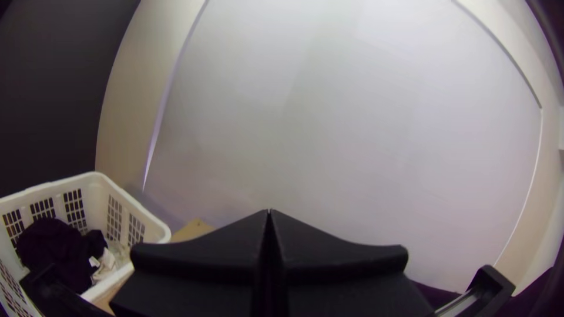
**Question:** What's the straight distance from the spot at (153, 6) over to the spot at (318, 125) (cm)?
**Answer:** approximately 109.5 cm

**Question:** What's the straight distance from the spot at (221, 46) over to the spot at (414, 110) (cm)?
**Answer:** approximately 71.5 cm

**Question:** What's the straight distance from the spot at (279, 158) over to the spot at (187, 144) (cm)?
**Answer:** approximately 35.9 cm

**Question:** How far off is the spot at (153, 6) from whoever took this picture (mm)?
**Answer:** approximately 732 mm

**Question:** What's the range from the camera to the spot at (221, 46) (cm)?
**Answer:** approximately 65.6 cm

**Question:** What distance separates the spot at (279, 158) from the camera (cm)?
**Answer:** approximately 65.2 cm

